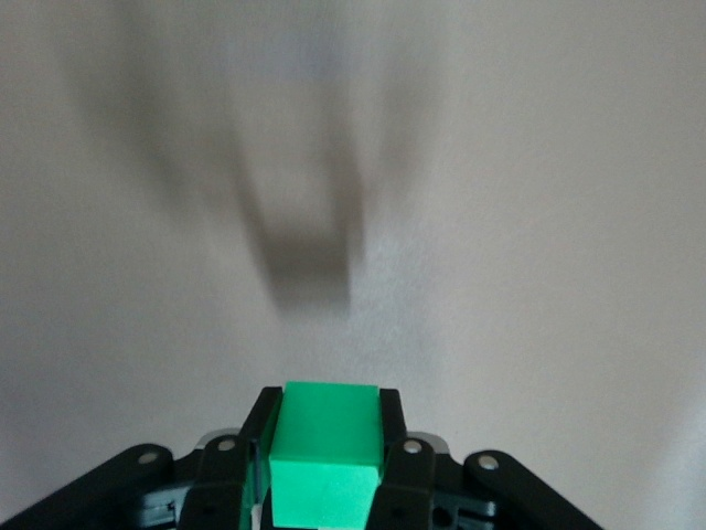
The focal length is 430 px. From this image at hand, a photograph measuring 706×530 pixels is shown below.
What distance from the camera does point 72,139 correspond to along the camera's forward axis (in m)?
0.178

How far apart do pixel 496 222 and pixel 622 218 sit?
59 mm

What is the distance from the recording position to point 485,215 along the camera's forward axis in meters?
0.199

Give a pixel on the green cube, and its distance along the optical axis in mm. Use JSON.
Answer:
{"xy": [325, 452], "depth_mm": 127}

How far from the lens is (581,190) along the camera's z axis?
192mm

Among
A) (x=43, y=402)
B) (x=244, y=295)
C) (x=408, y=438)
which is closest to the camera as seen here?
(x=408, y=438)

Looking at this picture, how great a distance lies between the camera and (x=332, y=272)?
21.0cm

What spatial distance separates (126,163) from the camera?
0.600ft

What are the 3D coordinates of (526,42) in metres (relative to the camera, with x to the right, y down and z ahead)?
(0.067, -0.089, 0.166)

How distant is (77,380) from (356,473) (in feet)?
0.615

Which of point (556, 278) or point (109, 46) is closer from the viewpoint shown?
point (109, 46)

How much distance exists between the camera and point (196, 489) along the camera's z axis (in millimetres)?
91

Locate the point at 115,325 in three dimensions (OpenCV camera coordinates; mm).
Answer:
(-124, 29, 219)

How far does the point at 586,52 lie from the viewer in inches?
6.58

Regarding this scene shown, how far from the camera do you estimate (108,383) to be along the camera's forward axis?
0.772 feet

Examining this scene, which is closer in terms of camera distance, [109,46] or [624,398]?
[109,46]

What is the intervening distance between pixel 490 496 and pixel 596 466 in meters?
0.234

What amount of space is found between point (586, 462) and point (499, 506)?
22.8 centimetres
